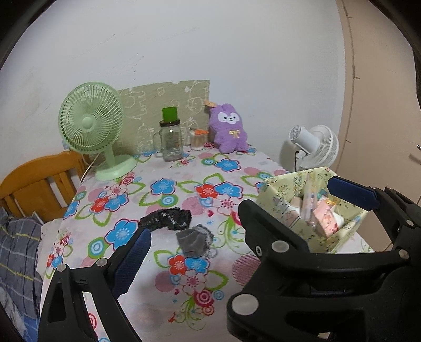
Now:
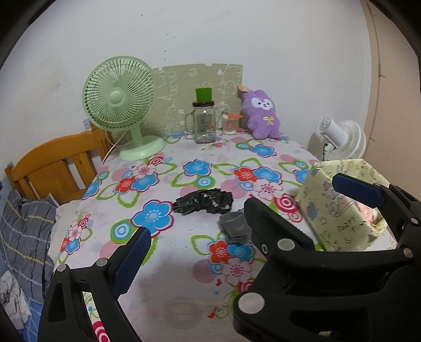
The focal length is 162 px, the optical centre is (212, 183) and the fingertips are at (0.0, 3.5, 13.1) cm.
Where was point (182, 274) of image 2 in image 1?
[146, 284]
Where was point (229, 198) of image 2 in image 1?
[186, 216]
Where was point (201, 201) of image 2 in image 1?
[161, 220]
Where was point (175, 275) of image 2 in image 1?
[140, 285]
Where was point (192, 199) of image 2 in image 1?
[153, 218]
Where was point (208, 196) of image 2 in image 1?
[166, 215]
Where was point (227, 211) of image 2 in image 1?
[185, 227]
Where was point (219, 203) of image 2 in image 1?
[177, 221]
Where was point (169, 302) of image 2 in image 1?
[136, 308]
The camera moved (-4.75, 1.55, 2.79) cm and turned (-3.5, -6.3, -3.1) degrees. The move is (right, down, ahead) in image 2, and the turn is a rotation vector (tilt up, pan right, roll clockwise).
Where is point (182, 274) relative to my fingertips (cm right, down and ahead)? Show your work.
Match in image 1: (146, 284)
Lens distortion: too large to triangulate
Depth by eye ≈ 19.6 cm
Right of the camera ≈ -4.1 cm
Down from the camera ≈ 12.4 cm
From the fingertips = (right, down, depth) − fingertips = (-4.1, 12.4, 19.6) − (0.0, 3.5, 13.1) = (-4.1, 8.9, 6.5) cm
Between the fingers? no
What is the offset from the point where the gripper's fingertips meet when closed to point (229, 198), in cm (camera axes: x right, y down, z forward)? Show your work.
Match in image 1: (186, 216)
Lens distortion: small
With the camera's turn undone = (186, 216) rotated by (3.5, 6.3, 3.1) degrees = (203, 205)
Shift in x = 203 − 229 = -26 px
Pixels from centre = 203 − 212 = -9 px
Depth = (focal length × move right − pixels from centre × move ahead) ÷ shift = (162 × (-4.75) − (-9) × 2.79) ÷ (-26) = (-769.5 − (-25.11)) ÷ (-26) = -744.39 ÷ (-26) = 28.6 cm
Right of the camera = (x − centre x) × depth ÷ focal length = (229 − 212) × 28.6 ÷ 162 = 3.0 cm
Down from the camera = (y − centre y) × depth ÷ focal length = (198 − 183) × 28.6 ÷ 162 = 2.6 cm
From the fingertips = (right, down, depth) − fingertips = (3.0, 2.6, 28.6) − (0.0, 3.5, 13.1) = (3.0, -0.9, 15.5) cm
Between the fingers? no
